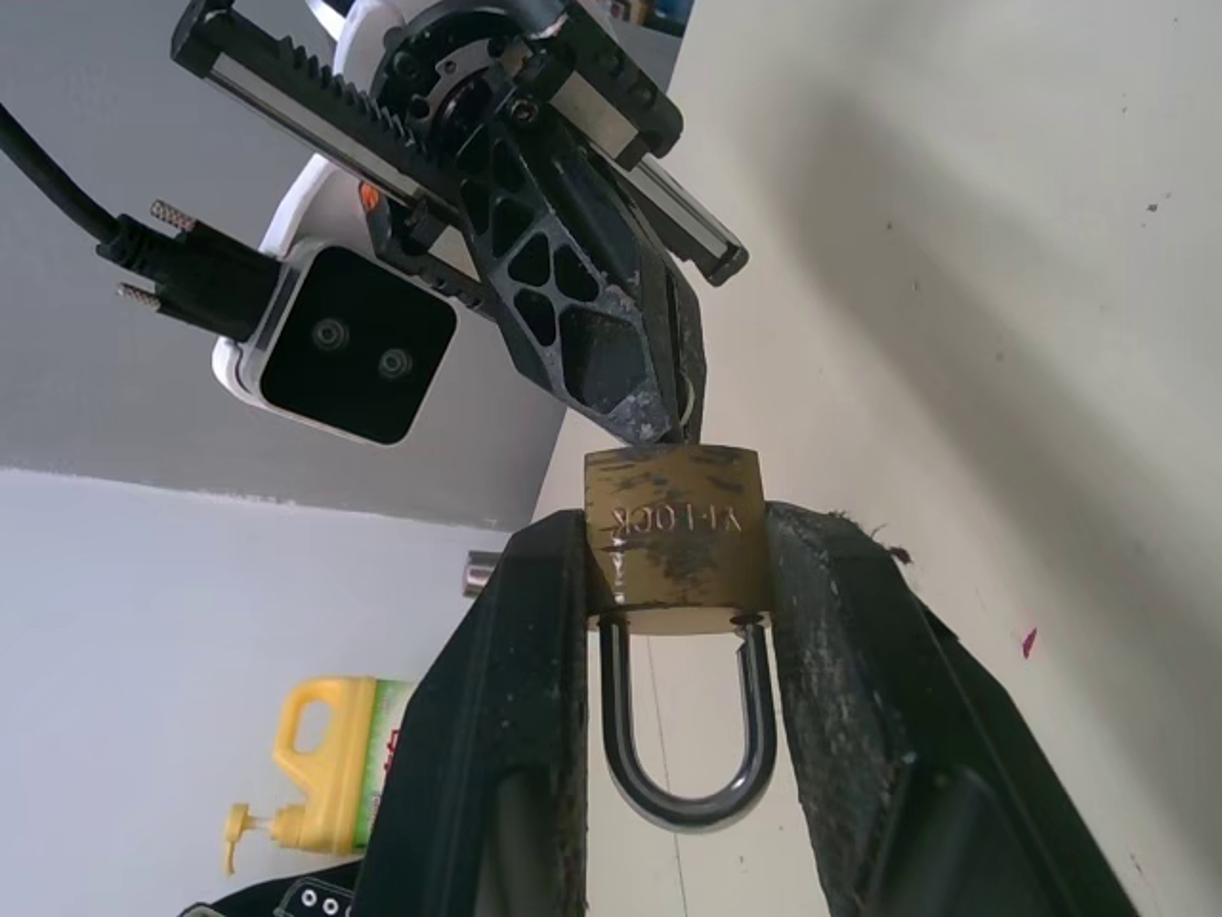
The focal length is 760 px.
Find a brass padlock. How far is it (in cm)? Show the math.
Pixel: (676, 535)
Opposite edges: (676, 446), (686, 830)
Apparent span = sqrt((686 - 676)**2 + (830 - 446)**2) = 384 px
Actual span ~ 4.7 cm
Depth = focal length * actual span / apparent span = 760 * 4.7 / 384 = 9.3 cm
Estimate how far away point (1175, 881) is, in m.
0.131
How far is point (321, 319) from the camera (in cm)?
16.7
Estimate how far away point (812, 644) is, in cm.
7.7
